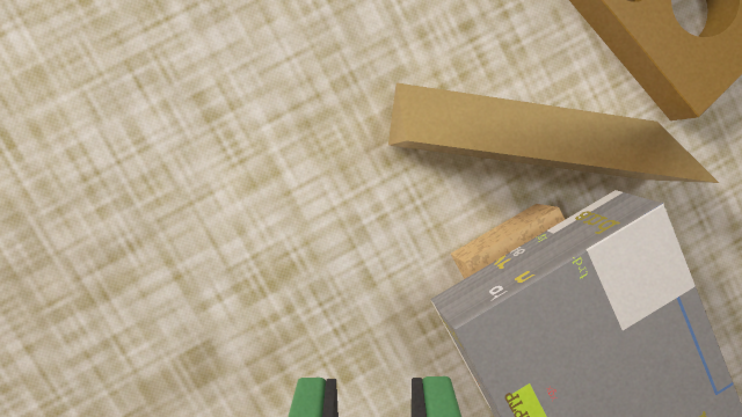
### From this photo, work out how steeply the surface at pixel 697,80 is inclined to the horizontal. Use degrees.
0

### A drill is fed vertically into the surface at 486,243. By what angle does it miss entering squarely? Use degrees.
89

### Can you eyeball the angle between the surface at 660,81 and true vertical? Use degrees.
1

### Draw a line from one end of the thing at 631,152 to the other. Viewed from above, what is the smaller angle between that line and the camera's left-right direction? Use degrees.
7

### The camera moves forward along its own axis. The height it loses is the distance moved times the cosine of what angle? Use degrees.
8

